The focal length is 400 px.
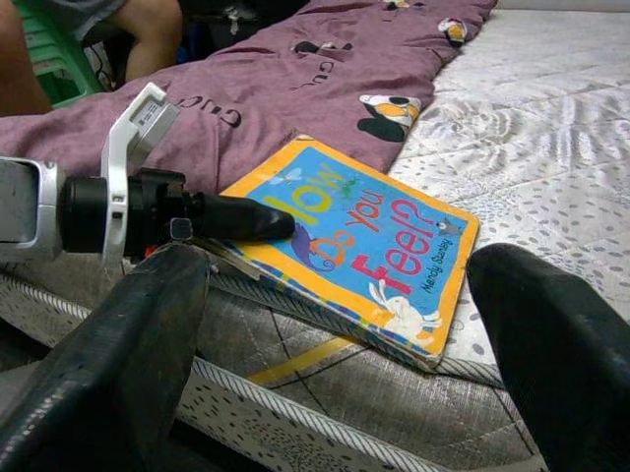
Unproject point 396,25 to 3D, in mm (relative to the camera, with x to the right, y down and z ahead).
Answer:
(182, -455, 891)

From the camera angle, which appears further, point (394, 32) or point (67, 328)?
point (394, 32)

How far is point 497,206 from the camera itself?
37.3 cm

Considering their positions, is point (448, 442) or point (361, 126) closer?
point (448, 442)

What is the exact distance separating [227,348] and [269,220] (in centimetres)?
9.7

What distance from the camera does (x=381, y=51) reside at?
72.8 centimetres

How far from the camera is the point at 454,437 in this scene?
0.235 meters

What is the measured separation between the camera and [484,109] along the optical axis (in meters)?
0.576

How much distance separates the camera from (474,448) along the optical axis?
0.231 meters

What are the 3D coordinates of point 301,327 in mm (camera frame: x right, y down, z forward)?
(-8, 64, 265)

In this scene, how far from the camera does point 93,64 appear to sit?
111.9cm

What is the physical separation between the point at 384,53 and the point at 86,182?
0.621 meters

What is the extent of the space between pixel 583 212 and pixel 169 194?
346mm

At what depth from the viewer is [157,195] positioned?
0.236 metres

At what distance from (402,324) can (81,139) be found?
0.314 metres

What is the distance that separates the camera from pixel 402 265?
291 millimetres

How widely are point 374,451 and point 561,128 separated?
1.512ft

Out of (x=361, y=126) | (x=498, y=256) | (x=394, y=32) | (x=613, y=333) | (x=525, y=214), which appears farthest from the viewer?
(x=394, y=32)

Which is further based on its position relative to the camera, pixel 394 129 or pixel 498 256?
pixel 394 129

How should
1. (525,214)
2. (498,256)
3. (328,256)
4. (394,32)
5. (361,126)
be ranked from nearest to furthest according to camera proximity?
(498,256) → (328,256) → (525,214) → (361,126) → (394,32)

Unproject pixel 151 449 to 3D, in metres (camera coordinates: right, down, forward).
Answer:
(-0.027, 0.037, 0.067)

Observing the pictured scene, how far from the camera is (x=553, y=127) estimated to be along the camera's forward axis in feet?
1.683

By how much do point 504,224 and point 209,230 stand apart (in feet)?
0.821
